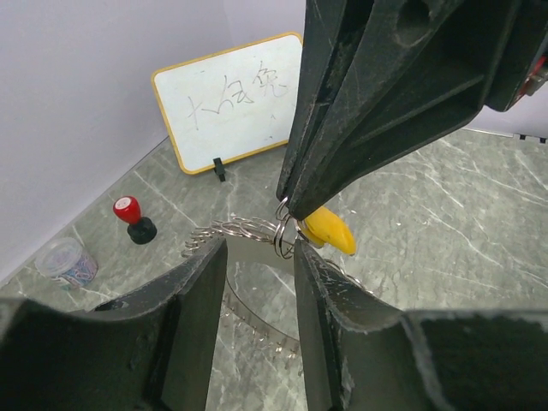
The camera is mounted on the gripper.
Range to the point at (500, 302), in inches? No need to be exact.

Its depth is about 15in.

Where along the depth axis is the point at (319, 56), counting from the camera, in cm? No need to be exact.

Its depth is about 10cm.

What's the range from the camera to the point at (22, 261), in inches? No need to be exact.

22in.

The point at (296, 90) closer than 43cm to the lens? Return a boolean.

false

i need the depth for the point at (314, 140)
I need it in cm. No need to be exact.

The point at (314, 140) sits about 11cm away.

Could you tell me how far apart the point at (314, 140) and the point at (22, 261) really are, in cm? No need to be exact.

That's roughly 62cm.

